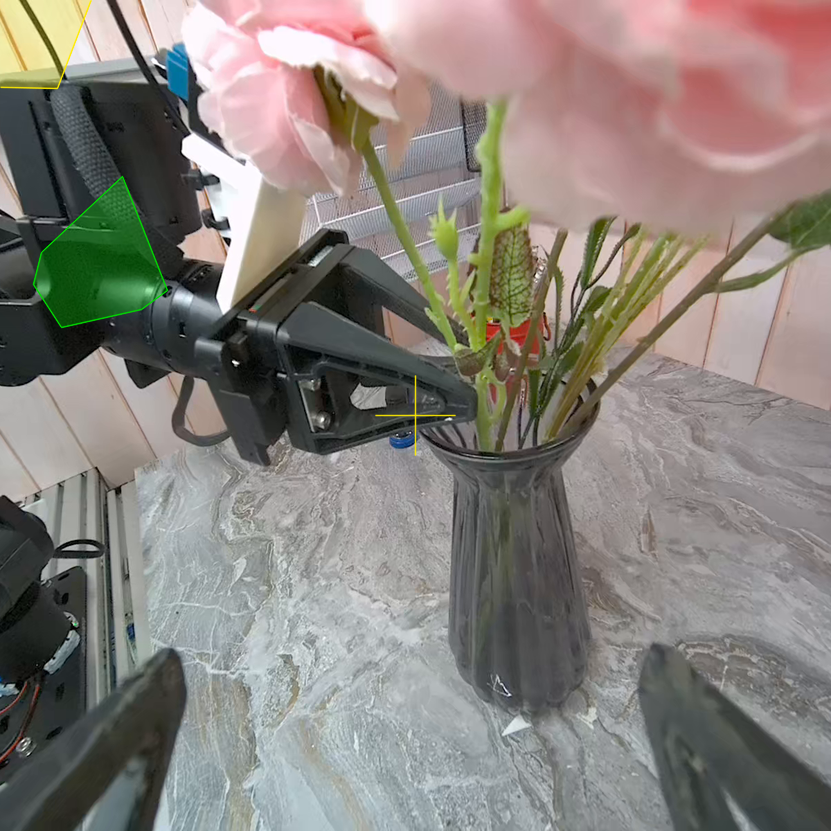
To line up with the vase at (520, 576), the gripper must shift right.
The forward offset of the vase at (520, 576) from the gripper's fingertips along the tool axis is six inches.
